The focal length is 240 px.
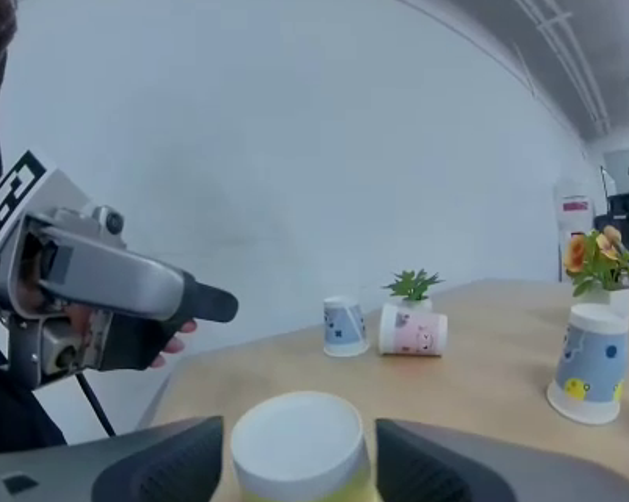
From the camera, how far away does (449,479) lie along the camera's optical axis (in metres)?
0.038

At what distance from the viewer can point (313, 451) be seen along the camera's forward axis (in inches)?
2.52

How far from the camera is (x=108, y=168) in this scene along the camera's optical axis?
16.84 inches

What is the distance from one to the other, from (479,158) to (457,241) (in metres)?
0.462

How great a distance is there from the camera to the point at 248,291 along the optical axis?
20.02 inches

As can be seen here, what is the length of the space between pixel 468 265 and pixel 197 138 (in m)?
0.957

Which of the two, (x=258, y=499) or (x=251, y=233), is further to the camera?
(x=251, y=233)

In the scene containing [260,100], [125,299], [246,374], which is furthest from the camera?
[260,100]

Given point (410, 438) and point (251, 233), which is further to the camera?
point (251, 233)

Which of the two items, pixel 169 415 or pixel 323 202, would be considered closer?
pixel 169 415

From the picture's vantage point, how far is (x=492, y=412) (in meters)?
0.150

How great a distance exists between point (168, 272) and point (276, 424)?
0.079m

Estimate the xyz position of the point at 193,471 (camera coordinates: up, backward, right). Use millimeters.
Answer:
(-71, -50, -40)

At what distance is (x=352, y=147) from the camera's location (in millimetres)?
671

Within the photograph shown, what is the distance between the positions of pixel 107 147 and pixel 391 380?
72.2 cm

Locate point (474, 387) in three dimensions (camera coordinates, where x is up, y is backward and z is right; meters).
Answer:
(-0.131, -0.192, 0.170)

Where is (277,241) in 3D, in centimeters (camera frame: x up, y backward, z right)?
(2.3, -55.1, -8.5)

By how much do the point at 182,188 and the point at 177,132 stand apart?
147 millimetres

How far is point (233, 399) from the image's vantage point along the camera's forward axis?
0.770ft

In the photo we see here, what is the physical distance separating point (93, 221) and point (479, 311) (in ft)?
1.964

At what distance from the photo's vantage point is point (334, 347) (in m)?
0.329

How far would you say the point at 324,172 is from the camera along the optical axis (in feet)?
2.049

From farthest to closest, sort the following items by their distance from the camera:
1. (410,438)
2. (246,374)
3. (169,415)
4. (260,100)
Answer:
1. (260,100)
2. (246,374)
3. (169,415)
4. (410,438)
